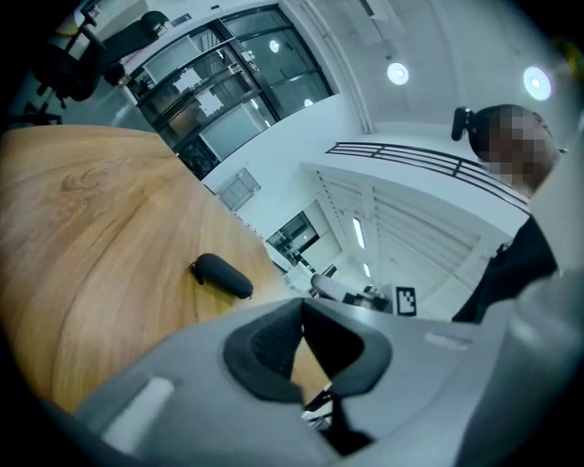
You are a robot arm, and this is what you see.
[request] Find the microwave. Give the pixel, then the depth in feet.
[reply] microwave not found
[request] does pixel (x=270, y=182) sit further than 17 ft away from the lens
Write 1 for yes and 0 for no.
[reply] 0
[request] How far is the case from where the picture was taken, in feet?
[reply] approximately 0.8 ft
